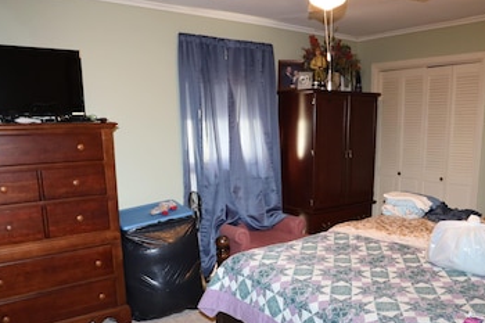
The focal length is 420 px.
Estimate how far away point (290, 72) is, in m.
4.539
